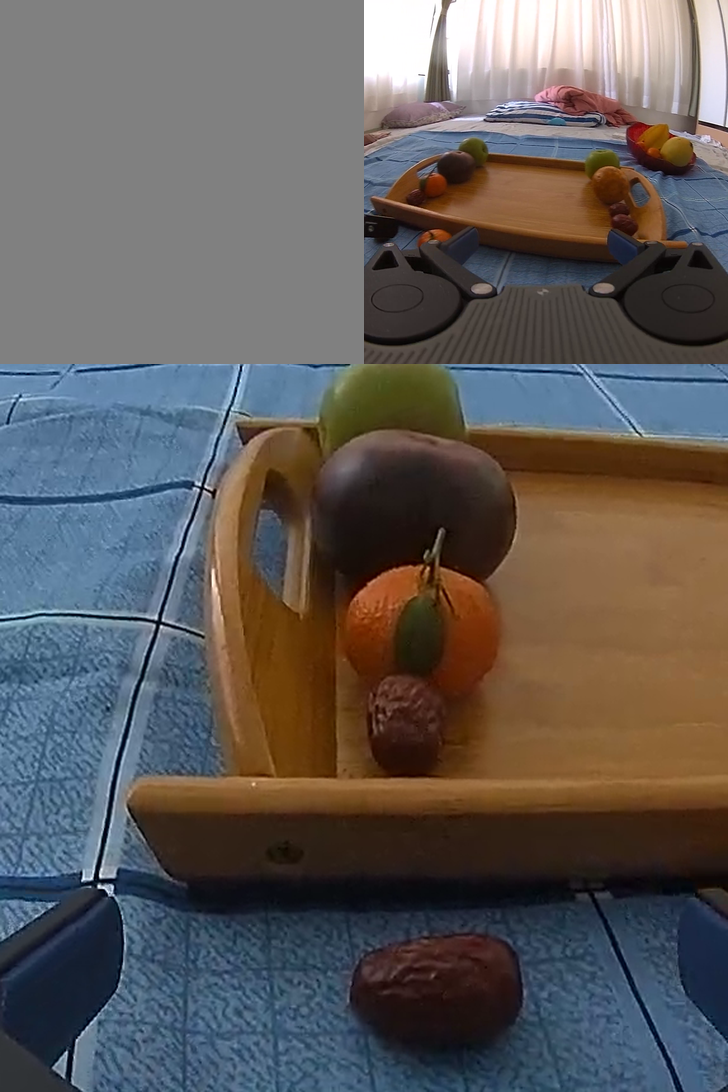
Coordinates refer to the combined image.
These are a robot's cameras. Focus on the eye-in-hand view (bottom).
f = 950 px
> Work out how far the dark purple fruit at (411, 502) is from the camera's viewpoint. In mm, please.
approx. 275 millimeters
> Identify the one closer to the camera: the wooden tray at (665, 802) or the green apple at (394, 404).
the wooden tray
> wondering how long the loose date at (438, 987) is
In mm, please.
approx. 31 millimeters
